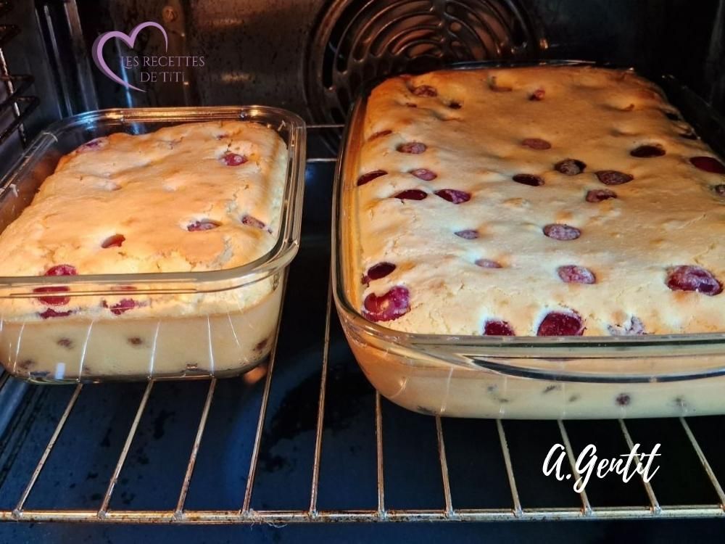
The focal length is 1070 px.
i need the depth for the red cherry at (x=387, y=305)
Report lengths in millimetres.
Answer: roughly 473 millimetres
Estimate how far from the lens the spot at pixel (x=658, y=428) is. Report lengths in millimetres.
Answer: roughly 528 millimetres
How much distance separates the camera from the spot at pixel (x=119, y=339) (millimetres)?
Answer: roughly 498 millimetres
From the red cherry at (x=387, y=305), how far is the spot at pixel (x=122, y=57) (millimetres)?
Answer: roughly 233 millimetres
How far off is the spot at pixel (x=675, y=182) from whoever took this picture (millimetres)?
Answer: roughly 538 millimetres
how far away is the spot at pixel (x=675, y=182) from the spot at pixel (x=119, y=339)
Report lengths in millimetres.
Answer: roughly 285 millimetres
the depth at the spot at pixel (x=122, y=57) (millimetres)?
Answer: roughly 596 millimetres
